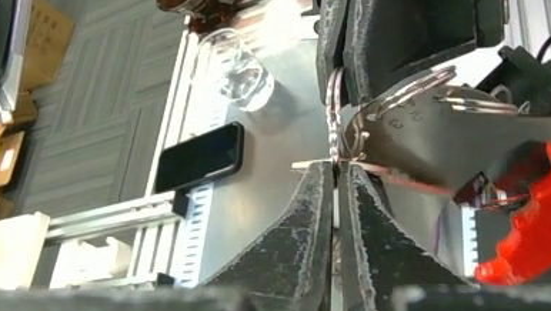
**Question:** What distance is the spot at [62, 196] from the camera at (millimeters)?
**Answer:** 2424 millimeters.

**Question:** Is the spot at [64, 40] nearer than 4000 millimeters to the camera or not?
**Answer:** Yep.

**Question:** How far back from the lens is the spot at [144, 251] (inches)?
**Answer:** 33.5 inches.

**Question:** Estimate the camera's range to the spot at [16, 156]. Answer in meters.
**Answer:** 2.695 meters.

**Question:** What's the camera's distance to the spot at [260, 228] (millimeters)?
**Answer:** 752 millimeters.

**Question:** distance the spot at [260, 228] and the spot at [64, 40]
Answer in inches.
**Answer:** 100.0 inches.

